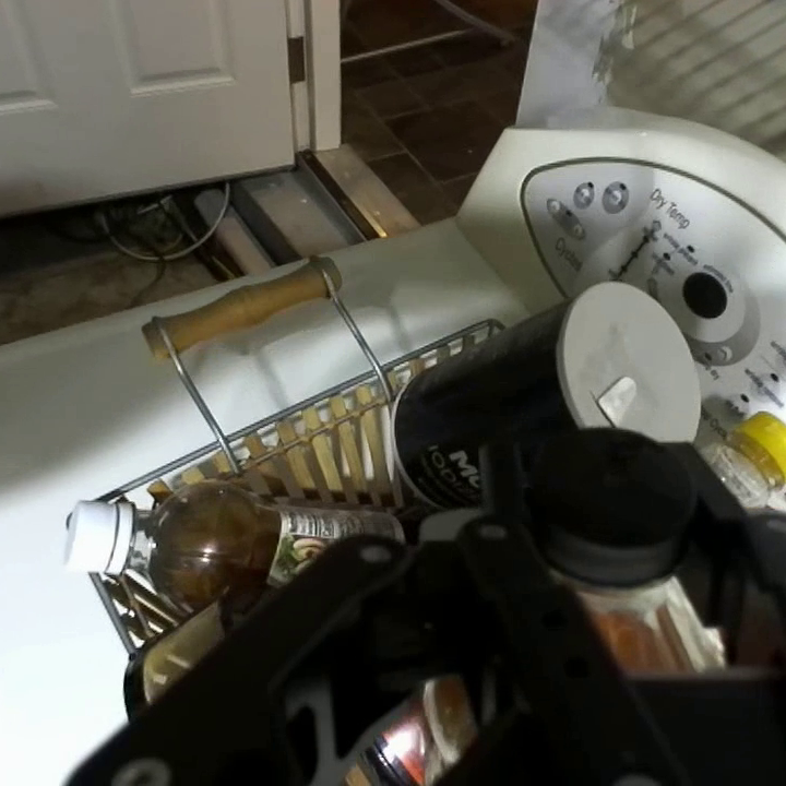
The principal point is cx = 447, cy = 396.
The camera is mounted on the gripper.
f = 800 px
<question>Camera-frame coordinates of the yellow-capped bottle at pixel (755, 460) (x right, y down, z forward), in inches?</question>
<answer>(5.4, 1.1, 14.2)</answer>
